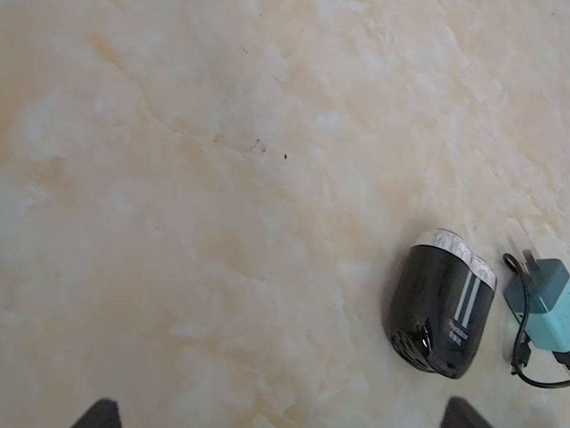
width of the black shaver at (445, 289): 5.2 cm
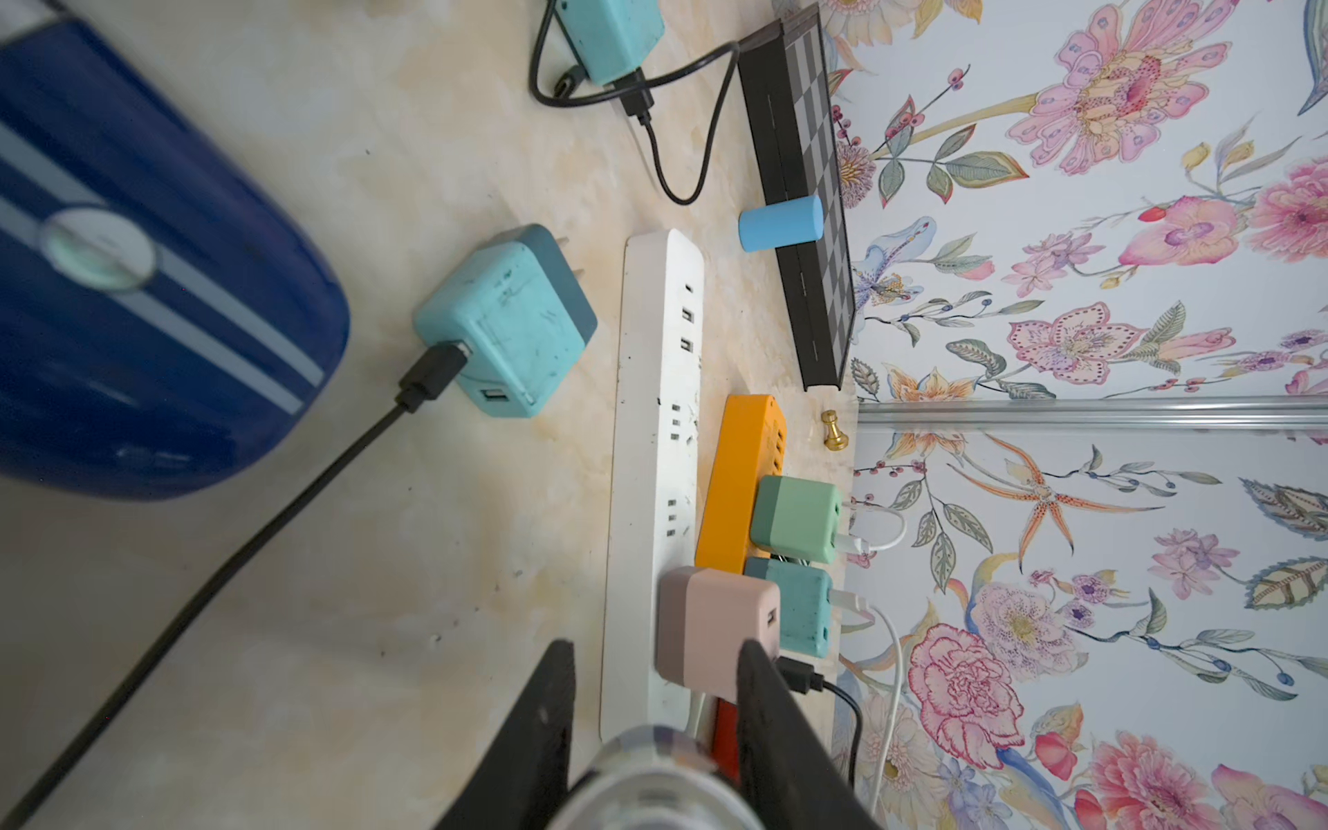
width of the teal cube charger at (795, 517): 4.8 cm
